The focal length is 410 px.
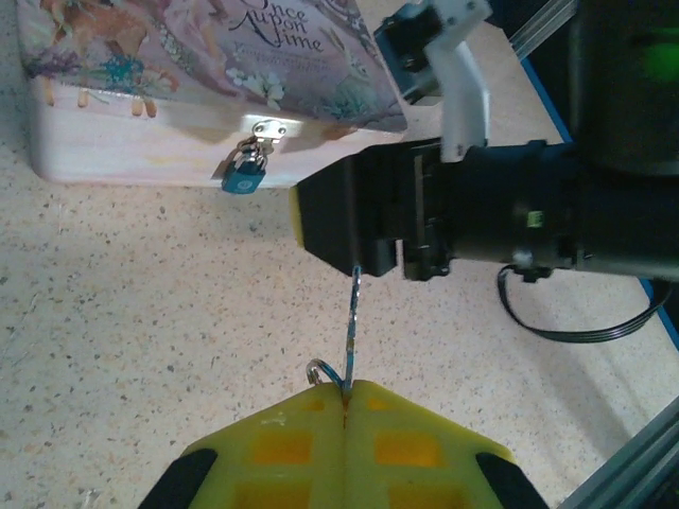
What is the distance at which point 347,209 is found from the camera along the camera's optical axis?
19.5cm

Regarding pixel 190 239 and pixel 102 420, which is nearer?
pixel 102 420

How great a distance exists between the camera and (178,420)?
0.756ft

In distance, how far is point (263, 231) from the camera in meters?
0.314

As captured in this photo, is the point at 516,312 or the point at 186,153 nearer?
the point at 186,153

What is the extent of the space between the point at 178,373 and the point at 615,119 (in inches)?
9.45

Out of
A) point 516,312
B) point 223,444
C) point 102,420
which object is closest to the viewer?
point 223,444

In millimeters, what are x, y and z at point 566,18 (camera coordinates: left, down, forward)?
(-433, -450, 781)

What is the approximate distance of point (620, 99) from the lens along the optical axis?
0.395ft

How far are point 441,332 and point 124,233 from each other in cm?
26.6

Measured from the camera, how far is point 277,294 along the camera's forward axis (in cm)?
29.8

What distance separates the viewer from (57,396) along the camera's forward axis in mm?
206

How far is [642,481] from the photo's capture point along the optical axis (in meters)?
0.439

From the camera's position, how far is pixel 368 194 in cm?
19.5

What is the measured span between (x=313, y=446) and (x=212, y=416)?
0.196 meters

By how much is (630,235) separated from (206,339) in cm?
22.6

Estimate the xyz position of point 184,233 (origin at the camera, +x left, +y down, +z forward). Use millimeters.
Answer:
(105, -14, 278)
